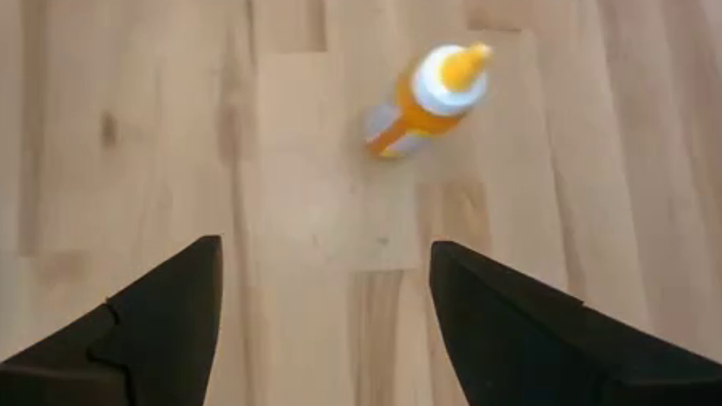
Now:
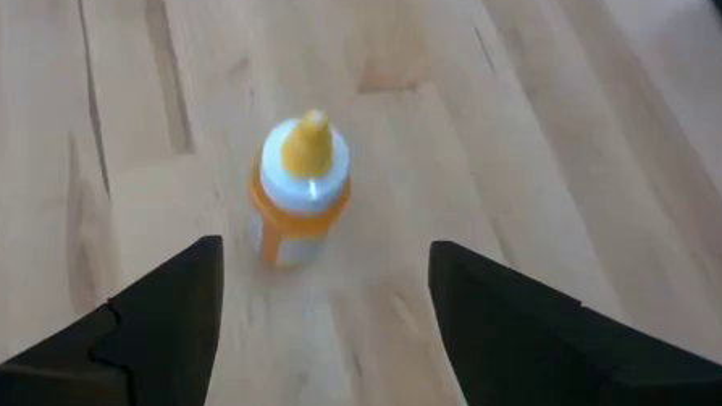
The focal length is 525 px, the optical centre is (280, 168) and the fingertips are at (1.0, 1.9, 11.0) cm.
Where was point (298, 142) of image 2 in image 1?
[464, 63]
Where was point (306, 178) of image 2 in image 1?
[451, 90]
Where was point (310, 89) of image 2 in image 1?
[428, 17]
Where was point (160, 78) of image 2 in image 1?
out of view
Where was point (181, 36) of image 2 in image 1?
out of view
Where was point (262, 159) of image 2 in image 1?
[419, 68]
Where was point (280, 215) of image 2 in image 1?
[418, 113]
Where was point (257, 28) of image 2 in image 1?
out of view
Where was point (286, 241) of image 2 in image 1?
[409, 134]
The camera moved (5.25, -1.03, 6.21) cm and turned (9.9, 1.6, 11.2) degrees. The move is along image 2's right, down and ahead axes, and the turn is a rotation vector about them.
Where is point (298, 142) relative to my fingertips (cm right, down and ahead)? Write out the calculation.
Same point in image 1: (464, 63)
Lens distortion: small
Without the rotation = (464, 63) rotated by (-9.9, -1.6, -11.2) degrees = (429, 124)
Parallax in x = 429 - 298 = 131 px
Pixels from centre = 429 - 280 = 149 px
Depth = (focal length * move right - pixels from centre * move ahead) / parallax = (525 * 5.25 - 149 * 6.21) / 131 = (2756.25 - 925.29) / 131 = 1830.96 / 131 = 14.0 cm
Right of the camera = (x - centre x) * depth / focal length = (298 - 280) * 14.0 / 525 = 0.5 cm
Down from the camera = (y - centre y) * depth / focal length = (142 - 168) * 14.0 / 525 = -0.7 cm
From the fingertips = (right, down, depth) - fingertips = (0.5, -0.7, 14.0) - (1.0, 1.9, 11.0) = (-0.5, -2.6, 3.0) cm
Is that point where the fingertips would close? no
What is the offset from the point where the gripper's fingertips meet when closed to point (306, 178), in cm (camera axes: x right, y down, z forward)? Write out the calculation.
Same point in image 1: (451, 90)
Lens distortion: small
Without the rotation = (451, 90) rotated by (-9.9, -1.6, -11.2) degrees = (423, 152)
Parallax in x = 423 - 306 = 117 px
Pixels from centre = 423 - 280 = 143 px
Depth = (focal length * move right - pixels from centre * move ahead) / parallax = (525 * 5.25 - 143 * 6.21) / 117 = (2756.25 - 888.03) / 117 = 1868.22 / 117 = 16.0 cm
Right of the camera = (x - centre x) * depth / focal length = (306 - 280) * 16.0 / 525 = 0.8 cm
Down from the camera = (y - centre y) * depth / focal length = (178 - 168) * 16.0 / 525 = 0.3 cm
From the fingertips = (right, down, depth) - fingertips = (0.8, 0.3, 16.0) - (1.0, 1.9, 11.0) = (-0.2, -1.6, 5.0) cm
Is that point where the fingertips would close? no
